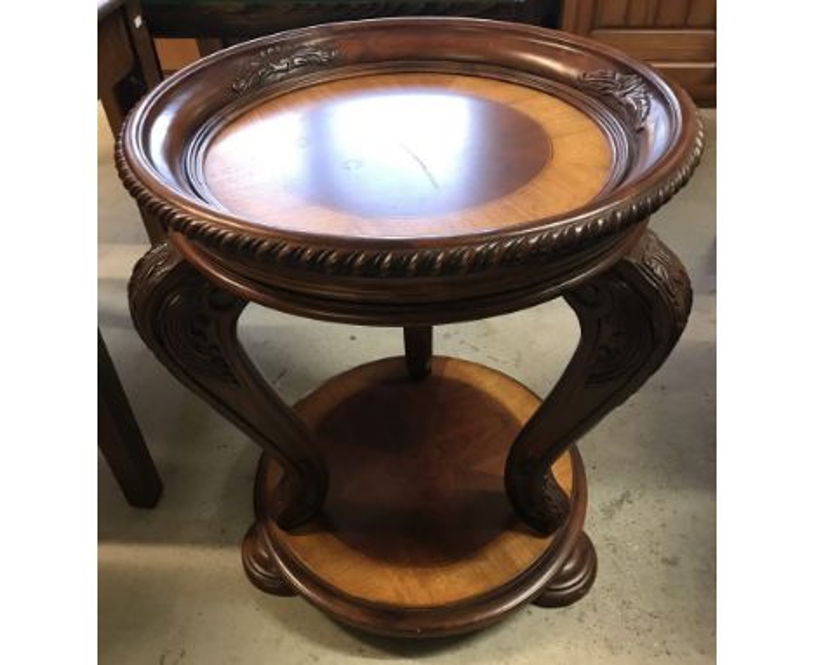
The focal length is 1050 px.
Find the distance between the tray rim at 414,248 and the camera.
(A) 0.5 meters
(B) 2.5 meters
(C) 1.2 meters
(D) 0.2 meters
(C)
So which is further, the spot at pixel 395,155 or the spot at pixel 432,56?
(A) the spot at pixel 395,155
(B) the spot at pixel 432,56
(B)
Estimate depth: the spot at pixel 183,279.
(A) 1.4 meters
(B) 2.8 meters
(A)
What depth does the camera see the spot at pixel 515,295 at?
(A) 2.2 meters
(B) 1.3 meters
(B)
